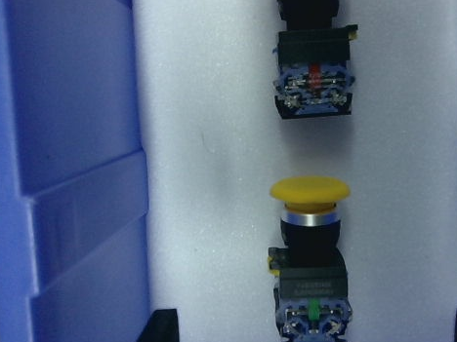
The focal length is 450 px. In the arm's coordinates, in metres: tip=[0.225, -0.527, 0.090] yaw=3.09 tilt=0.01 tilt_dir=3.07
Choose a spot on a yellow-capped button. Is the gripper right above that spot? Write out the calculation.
Yellow-capped button: pixel (310, 250)
Going straight down, the gripper lands at: (312, 272)
Error right in the image ≈ 0.000 m
Error up in the image ≈ 0.009 m
Image right, in the arm's axes = (cos(yaw), sin(yaw)) = (cos(3.09), sin(3.09)) = (-0.999, 0.052)
Image up, in the arm's axes = (-sin(yaw), cos(yaw)) = (-0.052, -0.999)
Move = error right · image right + error up · image up = 0.000 · (-0.999, 0.052) + 0.009 · (-0.052, -0.999) = (0.000, -0.009) m
New position = tip + move = (0.225, -0.527) + (0.000, -0.009) = (0.225, -0.536) m
Length of the move = √(0.000² + (-0.009)²) = 0.009 m
Lined up (within 0.02 m)? 0.009 < 0.02, so yes
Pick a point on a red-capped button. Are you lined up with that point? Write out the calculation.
Red-capped button: pixel (308, 27)
Going straight down, the gripper lands at: (312, 272)
Error right in the image ≈ -0.001 m
Error up in the image ≈ 0.110 m
Image right, in the arm's axes = (cos(yaw), sin(yaw)) = (cos(3.09), sin(3.09)) = (-0.999, 0.052)
Image up, in the arm's axes = (-sin(yaw), cos(yaw)) = (-0.052, -0.999)
Move = error right · image right + error up · image up = -0.001 · (-0.999, 0.052) + 0.110 · (-0.052, -0.999) = (-0.005, -0.110) m
New position = tip + move = (0.225, -0.527) + (-0.005, -0.110) = (0.220, -0.637) m
Length of the move = √((-0.005)² + (-0.110)²) = 0.110 m
Lined up (within 0.02 m)? 0.110 ≥ 0.02, so no
